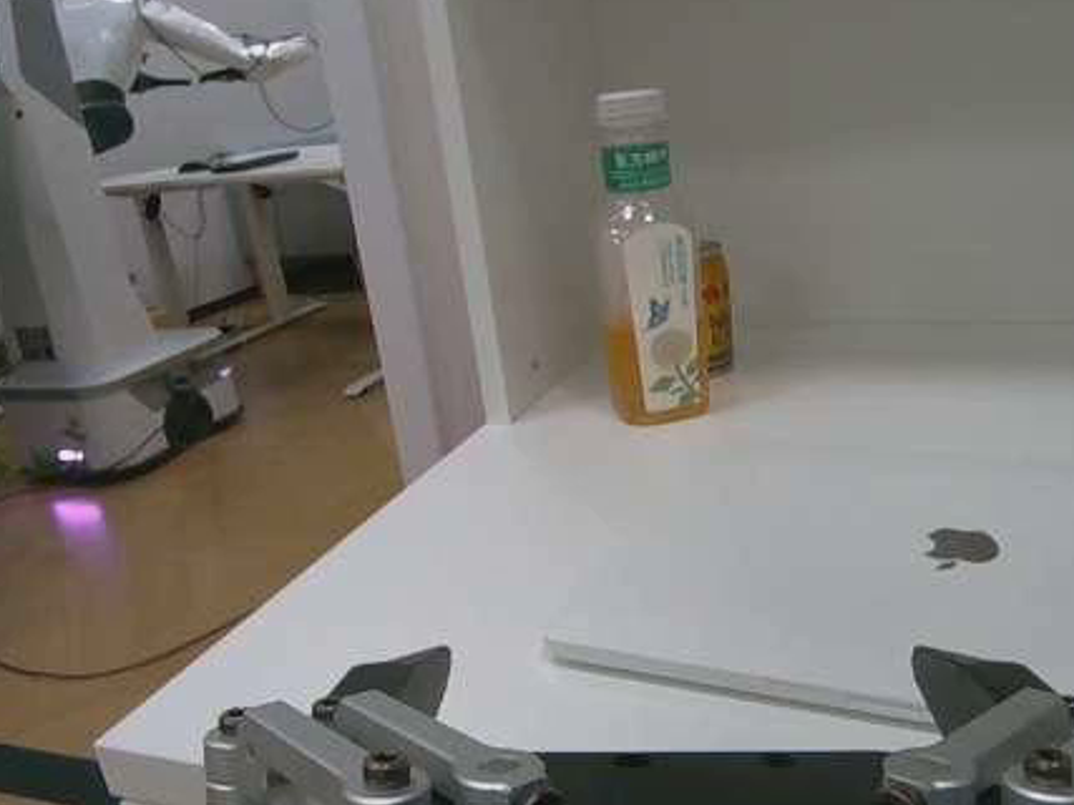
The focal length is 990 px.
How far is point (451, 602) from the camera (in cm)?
45.2
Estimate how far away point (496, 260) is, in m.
0.641
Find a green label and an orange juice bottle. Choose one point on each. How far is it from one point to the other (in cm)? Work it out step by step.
Green label: pixel (632, 167), depth ≈ 59.1 cm
Orange juice bottle: pixel (647, 242), depth ≈ 59.4 cm
Offset across the image ≈ 4.6 cm
Depth offset = 59.4 - 59.1 = 0.3 cm
Straight-line distance = sqrt(offset across the image^2 + depth offset^2) = sqrt(4.6^2 + 0.3^2) = 4.6 cm
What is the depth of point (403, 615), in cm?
44.7
